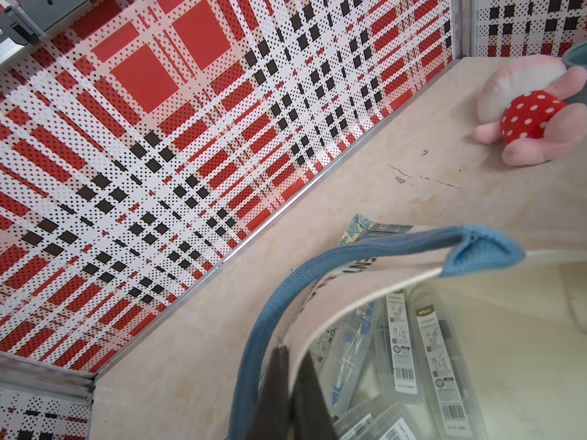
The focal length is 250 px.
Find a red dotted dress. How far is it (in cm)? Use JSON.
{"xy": [530, 111], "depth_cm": 36.1}
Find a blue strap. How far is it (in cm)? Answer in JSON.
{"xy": [500, 247], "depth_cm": 9.1}
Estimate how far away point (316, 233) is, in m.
0.508
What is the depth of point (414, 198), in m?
0.440
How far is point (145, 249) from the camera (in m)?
0.537
